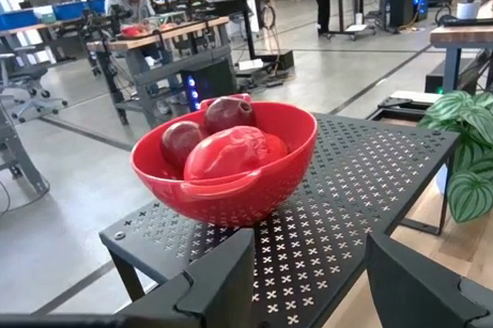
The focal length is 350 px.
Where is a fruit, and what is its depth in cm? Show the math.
Pixel: (230, 113)
Endpoints: (204, 117), (251, 108)
Apparent size = √((251 - 204)² + (117 - 108)²) = 48 px
Real size ≈ 4.6 cm
Depth = focal length × real size / apparent size = 350 × 4.6 / 48 = 33.5 cm
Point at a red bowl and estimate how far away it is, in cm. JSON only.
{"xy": [232, 200], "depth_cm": 23.7}
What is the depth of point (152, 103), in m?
3.570
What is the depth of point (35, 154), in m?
3.441
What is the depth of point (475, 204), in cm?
40.5
